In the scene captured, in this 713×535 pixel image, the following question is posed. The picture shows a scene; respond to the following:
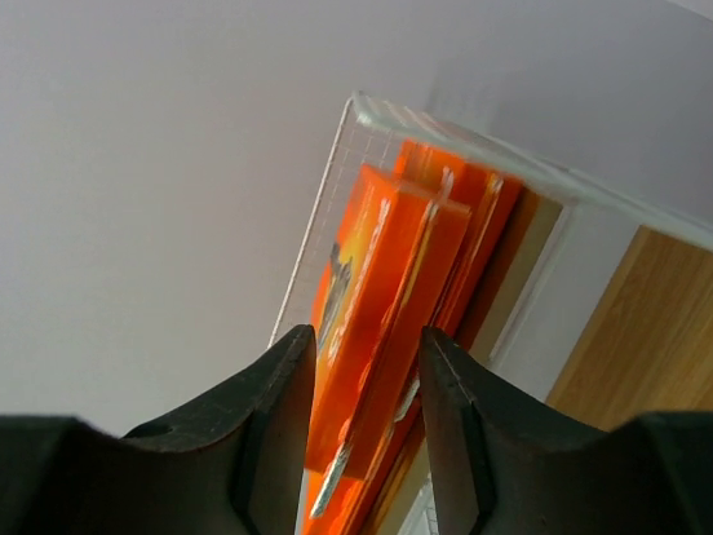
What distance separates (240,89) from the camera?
358 millimetres

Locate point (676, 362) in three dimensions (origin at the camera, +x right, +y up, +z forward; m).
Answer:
(0.192, -0.057, 0.298)

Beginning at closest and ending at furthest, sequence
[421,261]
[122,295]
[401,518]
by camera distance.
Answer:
[421,261]
[401,518]
[122,295]

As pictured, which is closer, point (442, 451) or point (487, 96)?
point (442, 451)

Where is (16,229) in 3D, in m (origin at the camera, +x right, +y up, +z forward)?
(-0.255, 0.029, 0.384)

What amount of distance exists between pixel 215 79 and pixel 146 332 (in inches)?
8.19

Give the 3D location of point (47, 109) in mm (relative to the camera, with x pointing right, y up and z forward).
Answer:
(-216, 110, 356)

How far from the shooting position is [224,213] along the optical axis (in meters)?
0.388

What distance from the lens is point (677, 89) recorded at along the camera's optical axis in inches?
14.54

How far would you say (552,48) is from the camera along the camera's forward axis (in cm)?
35.8

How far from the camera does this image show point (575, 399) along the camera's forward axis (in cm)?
38.5

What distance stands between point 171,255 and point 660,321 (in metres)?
0.350

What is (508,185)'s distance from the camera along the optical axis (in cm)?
17.7

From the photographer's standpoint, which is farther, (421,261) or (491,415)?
(421,261)

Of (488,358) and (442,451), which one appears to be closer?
(442,451)

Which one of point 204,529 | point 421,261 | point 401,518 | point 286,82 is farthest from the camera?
point 286,82

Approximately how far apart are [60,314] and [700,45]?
52.9 cm

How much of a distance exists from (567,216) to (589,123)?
0.246 meters

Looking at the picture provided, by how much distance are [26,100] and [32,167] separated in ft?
0.153

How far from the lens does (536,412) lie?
0.261ft

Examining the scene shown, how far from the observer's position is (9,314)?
0.406 m

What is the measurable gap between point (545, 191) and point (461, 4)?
235 mm

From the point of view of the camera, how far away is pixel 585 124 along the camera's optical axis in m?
0.376
